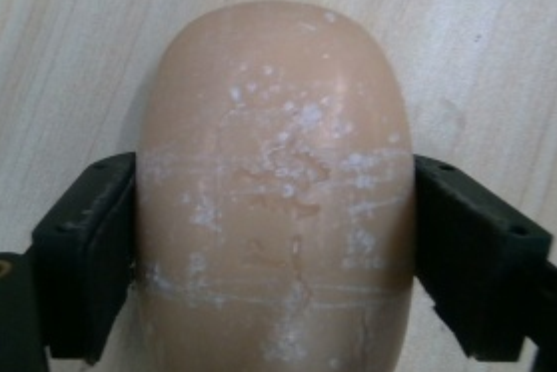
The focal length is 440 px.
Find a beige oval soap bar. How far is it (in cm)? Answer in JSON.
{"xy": [276, 165], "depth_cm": 7.2}
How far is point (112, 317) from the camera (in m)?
0.076
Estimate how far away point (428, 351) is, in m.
0.107
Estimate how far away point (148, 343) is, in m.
0.082
